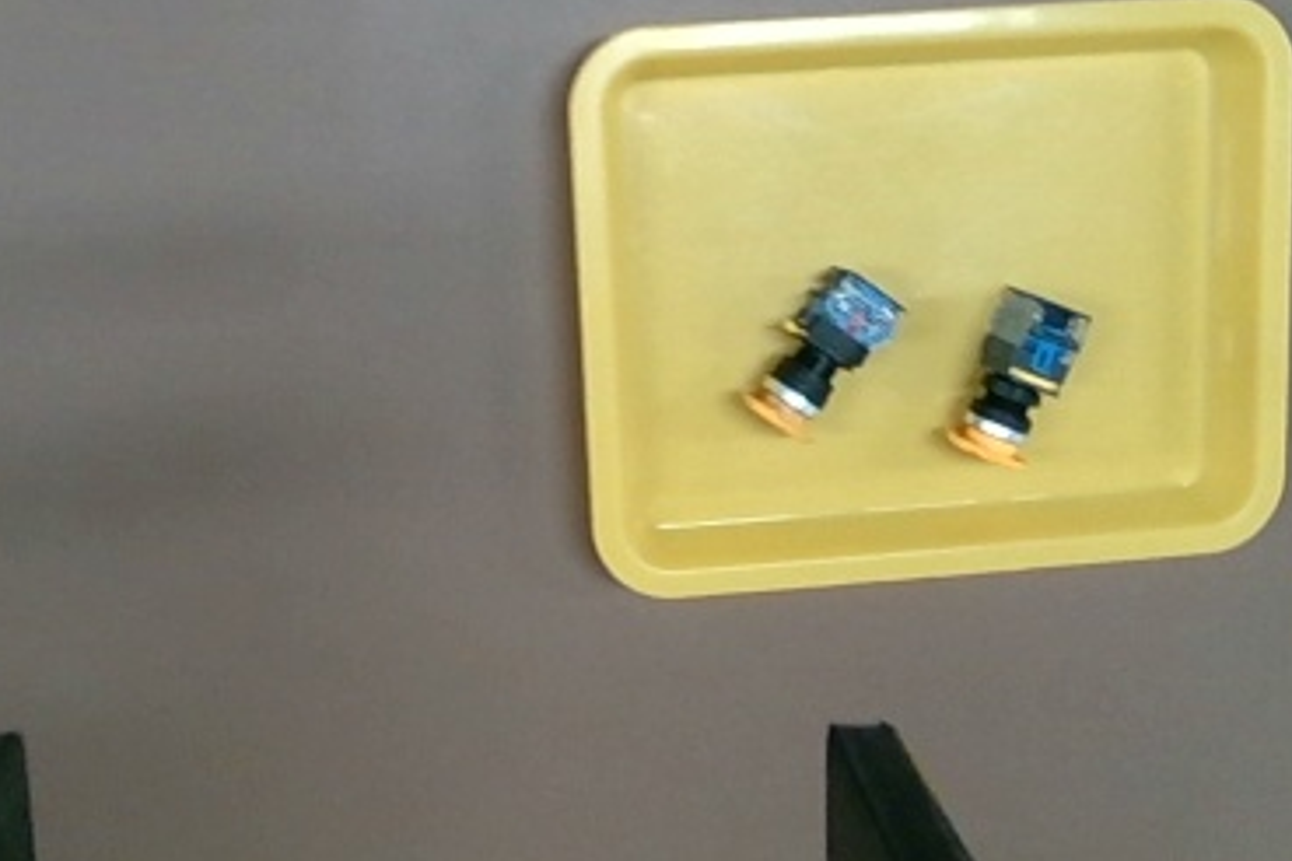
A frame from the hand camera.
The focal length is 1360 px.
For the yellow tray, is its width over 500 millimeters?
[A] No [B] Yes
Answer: [A] No
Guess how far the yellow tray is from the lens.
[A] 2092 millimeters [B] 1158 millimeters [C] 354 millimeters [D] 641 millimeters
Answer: [D] 641 millimeters
